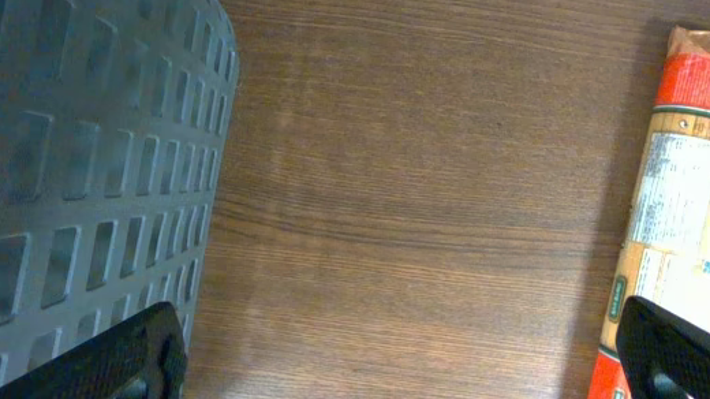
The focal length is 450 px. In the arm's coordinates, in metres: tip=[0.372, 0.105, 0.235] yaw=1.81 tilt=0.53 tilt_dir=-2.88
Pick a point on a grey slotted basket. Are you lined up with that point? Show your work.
Grey slotted basket: pixel (103, 56)
Going straight down, the gripper lands at: (406, 235)
Error right in the image ≈ -0.122 m
Error up in the image ≈ 0.083 m
Image right, in the arm's axes = (cos(yaw), sin(yaw)) = (cos(1.81), sin(1.81)) = (-0.237, 0.972)
Image up, in the arm's axes = (-sin(yaw), cos(yaw)) = (-0.972, -0.237)
Move = error right · image right + error up · image up = -0.122 · (-0.237, 0.972) + 0.083 · (-0.972, -0.237) = (-0.052, -0.138) m
New position = tip + move = (0.372, 0.105) + (-0.052, -0.138) = (0.320, -0.033) m
Length of the move = √((-0.052)² + (-0.138)²) = 0.147 m
Lined up (within 0.02 m)? 0.147 ≥ 0.02, so no
